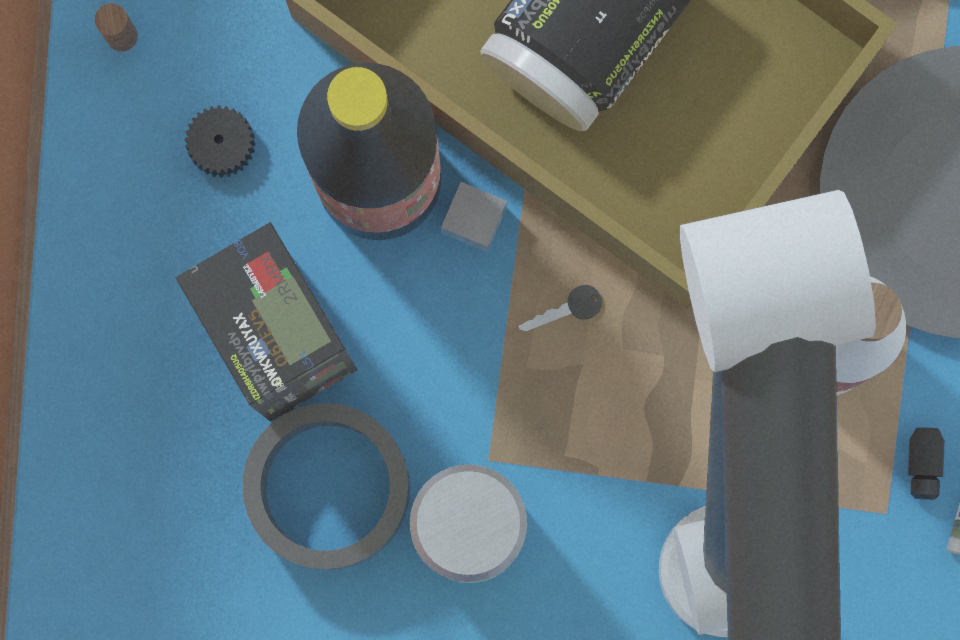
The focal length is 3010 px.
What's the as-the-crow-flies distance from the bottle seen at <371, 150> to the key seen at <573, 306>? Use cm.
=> About 26 centimetres apart.
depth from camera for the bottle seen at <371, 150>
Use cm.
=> 159 centimetres.
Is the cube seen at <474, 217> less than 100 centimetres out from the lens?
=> No.
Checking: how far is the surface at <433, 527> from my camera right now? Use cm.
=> Estimated at 169 centimetres.
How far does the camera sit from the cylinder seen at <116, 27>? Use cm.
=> 178 centimetres.
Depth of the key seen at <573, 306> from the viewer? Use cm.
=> Close to 182 centimetres.
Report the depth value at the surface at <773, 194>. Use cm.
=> 183 centimetres from the camera.
